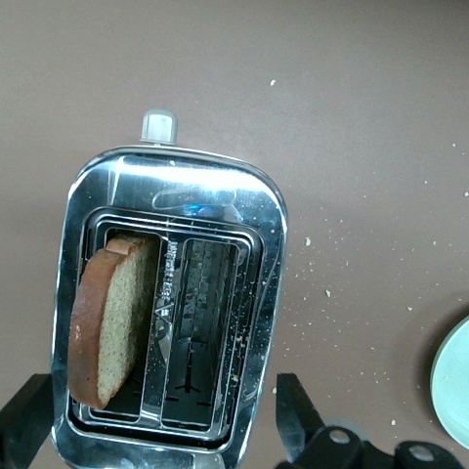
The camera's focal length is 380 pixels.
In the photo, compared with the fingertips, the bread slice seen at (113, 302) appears higher.
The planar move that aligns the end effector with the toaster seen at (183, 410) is 0.2 inches right and 3.1 inches down.
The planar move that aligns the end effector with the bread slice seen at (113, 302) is 1.4 inches left and 0.7 inches up.
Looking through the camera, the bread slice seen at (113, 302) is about 8.9 inches away.
